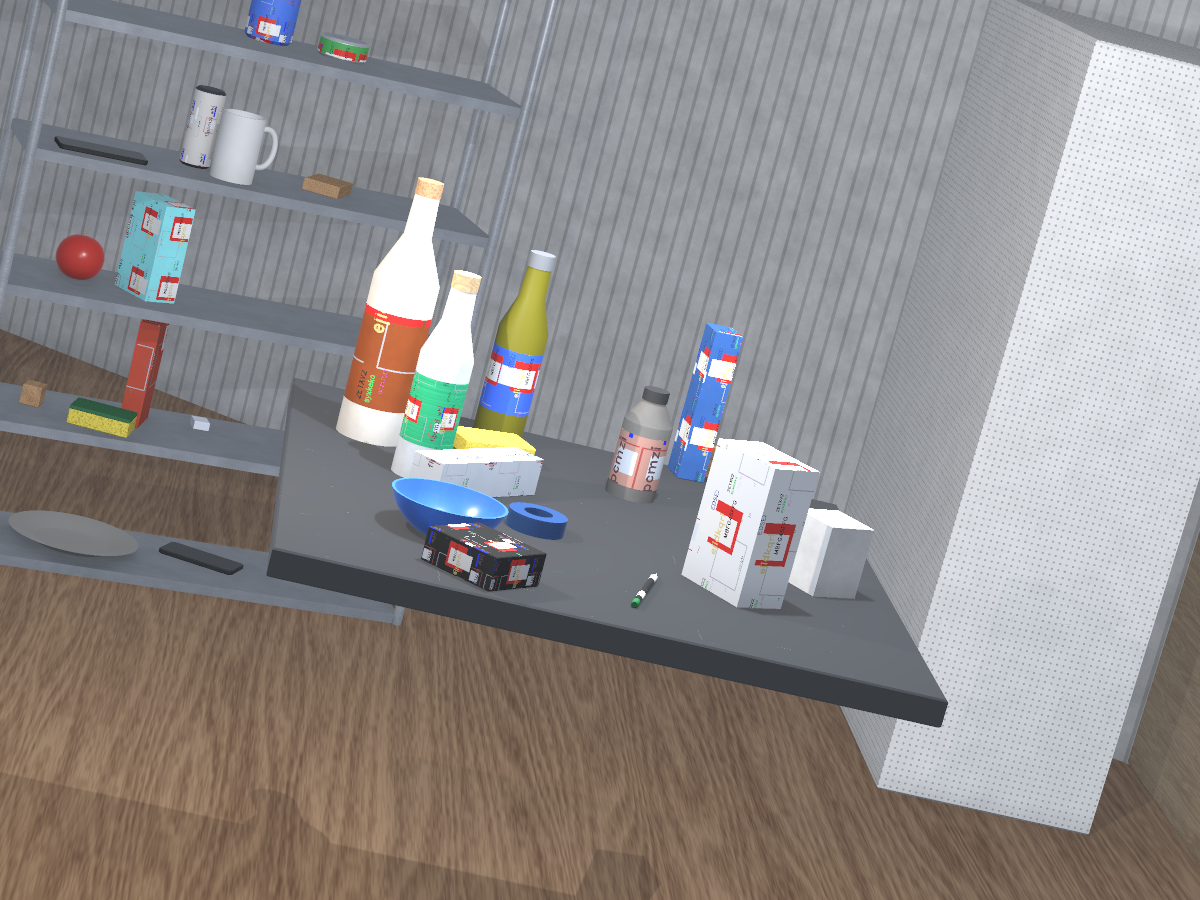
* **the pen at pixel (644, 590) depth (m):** 3.07
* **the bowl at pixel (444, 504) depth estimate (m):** 3.16
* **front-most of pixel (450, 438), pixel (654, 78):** pixel (450, 438)
